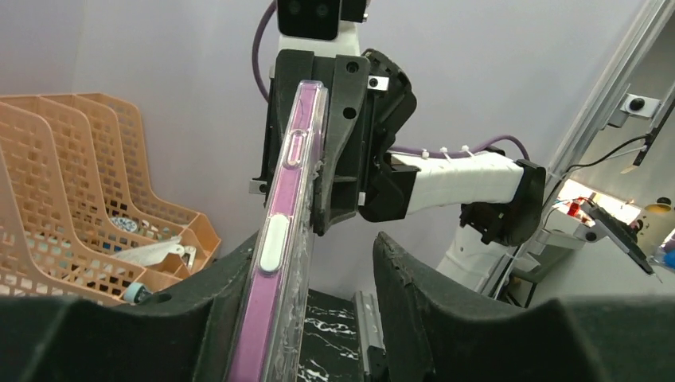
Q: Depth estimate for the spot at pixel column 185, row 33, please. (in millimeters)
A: 678
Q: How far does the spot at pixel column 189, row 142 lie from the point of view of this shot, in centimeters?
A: 74.7
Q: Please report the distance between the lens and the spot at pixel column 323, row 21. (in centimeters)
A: 22.7
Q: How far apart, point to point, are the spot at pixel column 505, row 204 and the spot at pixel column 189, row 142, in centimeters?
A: 62.6
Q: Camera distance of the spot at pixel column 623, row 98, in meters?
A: 0.712
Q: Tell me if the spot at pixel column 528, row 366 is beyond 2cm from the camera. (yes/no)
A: yes
